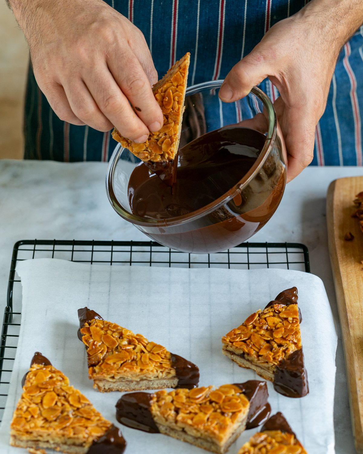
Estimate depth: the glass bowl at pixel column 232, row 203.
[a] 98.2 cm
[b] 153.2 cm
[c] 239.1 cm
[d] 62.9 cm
d
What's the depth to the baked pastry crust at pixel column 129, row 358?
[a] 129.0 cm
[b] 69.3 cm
b
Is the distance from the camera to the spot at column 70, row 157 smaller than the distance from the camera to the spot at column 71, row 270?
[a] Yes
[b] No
b
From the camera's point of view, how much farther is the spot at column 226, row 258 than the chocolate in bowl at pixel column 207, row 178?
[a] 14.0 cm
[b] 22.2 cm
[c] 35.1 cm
a
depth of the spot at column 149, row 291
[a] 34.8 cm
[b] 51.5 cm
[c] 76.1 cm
c
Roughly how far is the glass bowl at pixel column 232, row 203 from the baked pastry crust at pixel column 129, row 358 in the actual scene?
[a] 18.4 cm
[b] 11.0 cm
a
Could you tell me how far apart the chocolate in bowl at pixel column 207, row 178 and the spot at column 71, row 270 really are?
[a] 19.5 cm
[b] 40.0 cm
a
